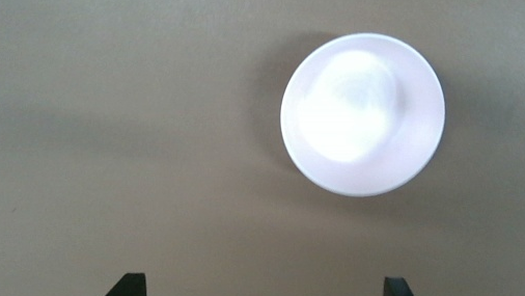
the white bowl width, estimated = 12.2 centimeters
